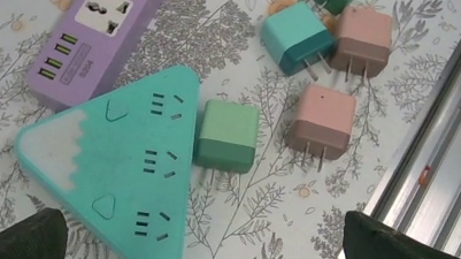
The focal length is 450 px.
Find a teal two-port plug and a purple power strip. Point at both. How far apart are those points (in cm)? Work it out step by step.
Teal two-port plug: at (297, 39), depth ≈ 34.4 cm
Purple power strip: at (77, 68), depth ≈ 32.3 cm
Difference in the image plane ≈ 16.4 cm
Depth difference = 34.4 − 32.3 = 2.1 cm
Total distance = √(difference in the image plane² + depth difference²) = √(16.4² + 2.1²) = 16.5 cm
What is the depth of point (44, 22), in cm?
36.5
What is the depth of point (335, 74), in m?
0.366
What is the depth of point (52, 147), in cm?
28.9
